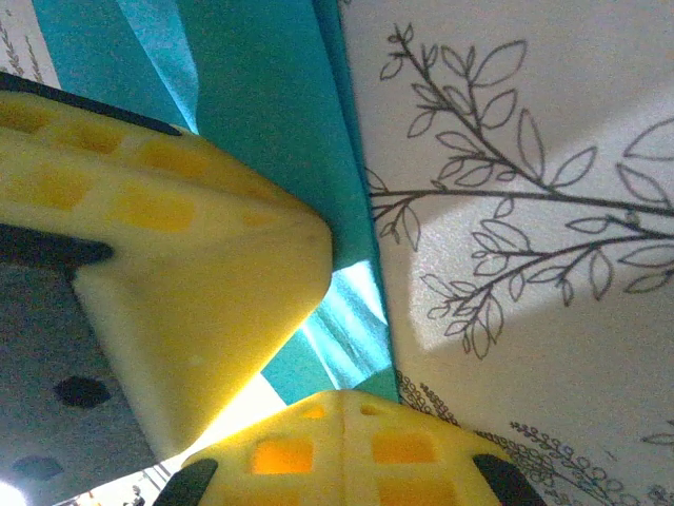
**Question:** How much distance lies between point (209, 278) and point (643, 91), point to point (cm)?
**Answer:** Approximately 5.1 centimeters.

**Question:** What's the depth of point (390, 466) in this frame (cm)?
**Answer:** The depth is 6.0 centimeters.

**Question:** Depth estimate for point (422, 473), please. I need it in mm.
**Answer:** 59 millimeters.

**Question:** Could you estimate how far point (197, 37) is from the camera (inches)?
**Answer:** About 2.8 inches from the camera.

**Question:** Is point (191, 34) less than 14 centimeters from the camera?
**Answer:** yes

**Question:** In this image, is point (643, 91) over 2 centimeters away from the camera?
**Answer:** yes

